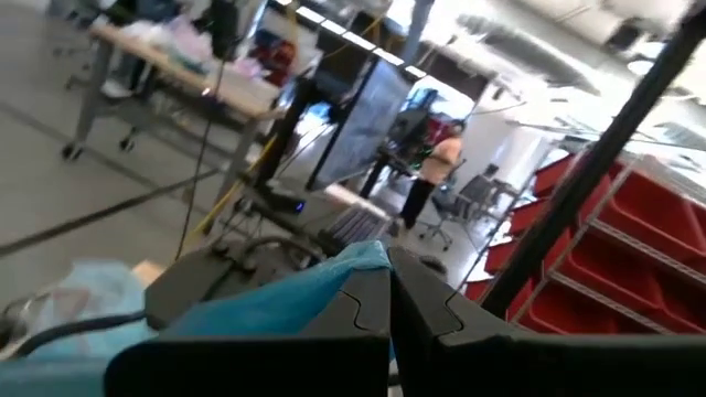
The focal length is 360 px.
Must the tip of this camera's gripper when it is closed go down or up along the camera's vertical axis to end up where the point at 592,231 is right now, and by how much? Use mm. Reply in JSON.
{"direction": "down", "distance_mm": 125}

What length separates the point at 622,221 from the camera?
168.0 centimetres

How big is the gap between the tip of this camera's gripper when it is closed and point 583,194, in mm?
622

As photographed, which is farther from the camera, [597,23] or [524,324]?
[597,23]

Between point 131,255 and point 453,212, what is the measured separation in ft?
12.270

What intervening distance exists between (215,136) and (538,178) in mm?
2709

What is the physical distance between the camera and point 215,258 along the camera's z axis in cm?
24.4

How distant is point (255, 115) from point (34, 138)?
1.752m

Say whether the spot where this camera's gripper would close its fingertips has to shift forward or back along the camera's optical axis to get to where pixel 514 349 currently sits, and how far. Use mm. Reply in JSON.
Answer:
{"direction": "back", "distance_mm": 72}

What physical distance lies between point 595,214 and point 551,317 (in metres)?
0.604

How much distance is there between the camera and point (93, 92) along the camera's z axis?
2514mm

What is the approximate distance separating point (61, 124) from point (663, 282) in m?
4.308

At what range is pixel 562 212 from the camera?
61.8 cm

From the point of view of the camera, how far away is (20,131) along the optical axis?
2574 millimetres

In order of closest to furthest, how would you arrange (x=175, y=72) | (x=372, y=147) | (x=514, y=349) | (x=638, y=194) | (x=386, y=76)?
1. (x=514, y=349)
2. (x=386, y=76)
3. (x=372, y=147)
4. (x=638, y=194)
5. (x=175, y=72)

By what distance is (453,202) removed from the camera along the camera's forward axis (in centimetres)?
472.6

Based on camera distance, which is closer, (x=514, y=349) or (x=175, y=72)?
(x=514, y=349)

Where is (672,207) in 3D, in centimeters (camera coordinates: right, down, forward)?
(154.4, 2.9, 172.3)

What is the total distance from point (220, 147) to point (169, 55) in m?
0.965

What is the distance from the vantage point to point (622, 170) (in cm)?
168.7

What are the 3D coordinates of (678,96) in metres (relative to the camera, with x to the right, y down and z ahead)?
(3.192, -1.042, 3.493)

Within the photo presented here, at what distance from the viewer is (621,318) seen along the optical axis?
193.2 centimetres

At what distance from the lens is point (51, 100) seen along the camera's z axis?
10.372 feet

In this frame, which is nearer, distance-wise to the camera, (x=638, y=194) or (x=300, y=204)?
(x=300, y=204)

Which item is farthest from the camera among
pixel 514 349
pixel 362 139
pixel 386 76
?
pixel 362 139

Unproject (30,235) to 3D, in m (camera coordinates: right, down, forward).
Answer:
(-1.683, 0.173, 1.827)

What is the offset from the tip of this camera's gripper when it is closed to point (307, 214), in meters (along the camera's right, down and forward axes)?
(-0.171, 0.023, 1.077)
